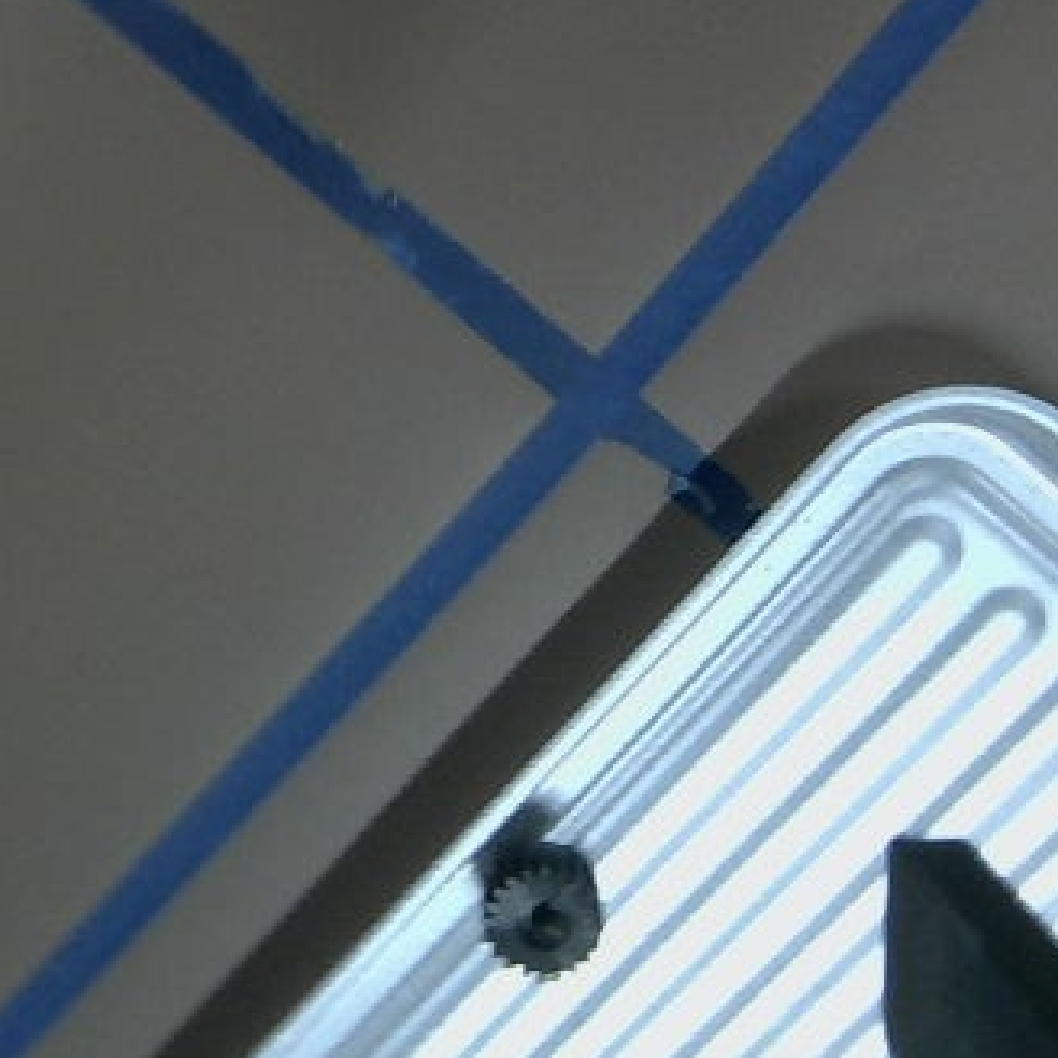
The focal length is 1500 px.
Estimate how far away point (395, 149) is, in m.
0.261
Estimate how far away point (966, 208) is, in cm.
25.7
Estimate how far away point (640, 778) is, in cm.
27.4
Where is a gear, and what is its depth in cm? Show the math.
Pixel: (543, 920)
Edges: (516, 858), (569, 965)
Size in pixels = sqrt((569 - 516)^2 + (965 - 858)^2) = 119 px
Physical size: about 2.0 cm
Depth = focal length * physical size / size in pixels = 1500 * 2.0 / 119 = 25.2 cm
